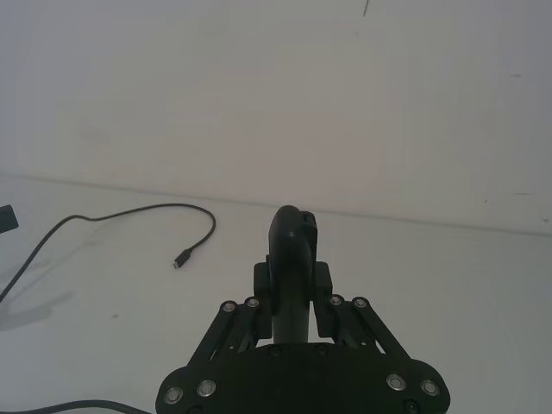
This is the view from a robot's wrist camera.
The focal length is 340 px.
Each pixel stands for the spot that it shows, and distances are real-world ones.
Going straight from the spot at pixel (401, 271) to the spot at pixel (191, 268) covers 9.3 inches.
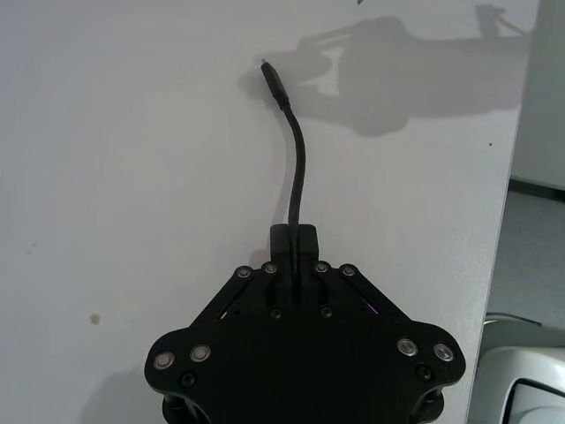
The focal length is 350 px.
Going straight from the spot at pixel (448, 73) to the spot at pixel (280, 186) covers 6.3 inches.
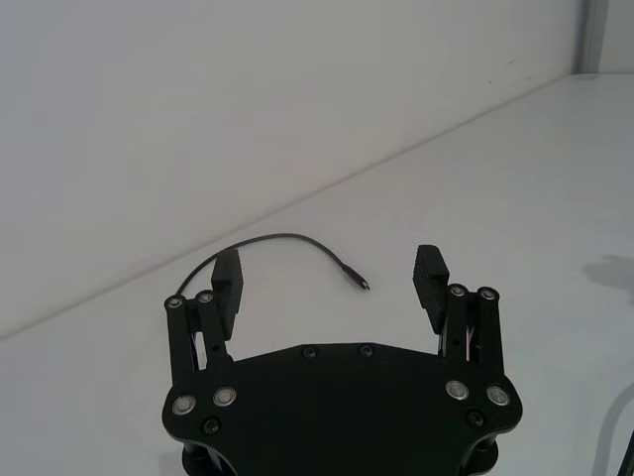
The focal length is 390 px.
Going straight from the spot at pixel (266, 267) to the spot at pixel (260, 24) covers 10.7 inches.
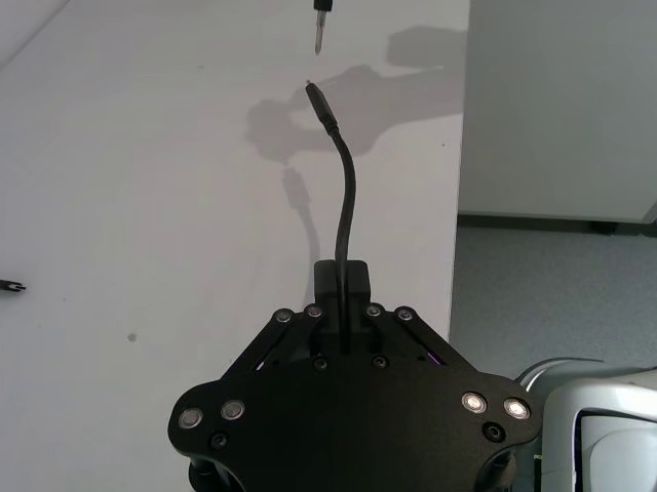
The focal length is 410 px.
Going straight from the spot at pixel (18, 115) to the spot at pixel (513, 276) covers 40.4 inches.
